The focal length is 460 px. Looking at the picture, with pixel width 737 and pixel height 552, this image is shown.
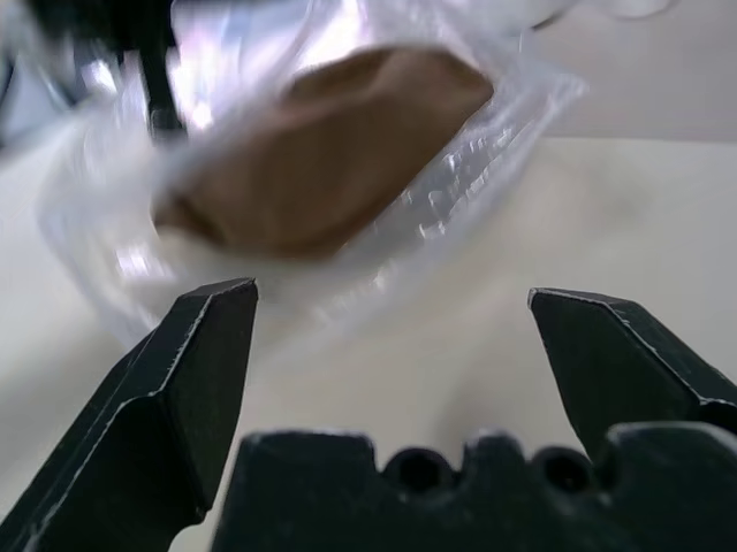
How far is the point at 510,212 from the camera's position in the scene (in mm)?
204

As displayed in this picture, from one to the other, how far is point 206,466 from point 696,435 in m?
0.063

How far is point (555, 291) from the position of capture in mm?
93

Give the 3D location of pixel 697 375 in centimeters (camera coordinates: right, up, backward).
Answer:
(4.5, -1.4, -6.1)

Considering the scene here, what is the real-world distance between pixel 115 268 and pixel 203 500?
0.245 m

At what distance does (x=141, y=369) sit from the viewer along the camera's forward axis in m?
0.061

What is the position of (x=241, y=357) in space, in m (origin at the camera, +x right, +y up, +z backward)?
(-0.023, -0.016, -0.088)

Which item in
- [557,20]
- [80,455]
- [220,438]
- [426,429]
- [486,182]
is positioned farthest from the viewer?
[557,20]

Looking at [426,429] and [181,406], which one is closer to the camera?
[181,406]

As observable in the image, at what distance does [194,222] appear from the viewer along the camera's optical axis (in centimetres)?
23.2

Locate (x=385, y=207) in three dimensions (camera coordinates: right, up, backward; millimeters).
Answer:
(10, 32, -216)

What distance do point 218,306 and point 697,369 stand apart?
2.84 inches

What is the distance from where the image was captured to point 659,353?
0.064 meters

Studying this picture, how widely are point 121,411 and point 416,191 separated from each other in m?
0.179

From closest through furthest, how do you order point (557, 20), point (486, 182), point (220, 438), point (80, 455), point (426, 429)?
point (80, 455) < point (220, 438) < point (426, 429) < point (486, 182) < point (557, 20)

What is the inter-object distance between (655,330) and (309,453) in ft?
0.180

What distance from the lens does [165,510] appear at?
0.063 metres

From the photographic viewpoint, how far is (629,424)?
7.0 cm

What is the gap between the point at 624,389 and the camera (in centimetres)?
7.0

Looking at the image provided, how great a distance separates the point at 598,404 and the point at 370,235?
149mm

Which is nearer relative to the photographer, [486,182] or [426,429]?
[426,429]

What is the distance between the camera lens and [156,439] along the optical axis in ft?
0.192

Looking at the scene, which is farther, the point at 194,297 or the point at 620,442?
the point at 194,297
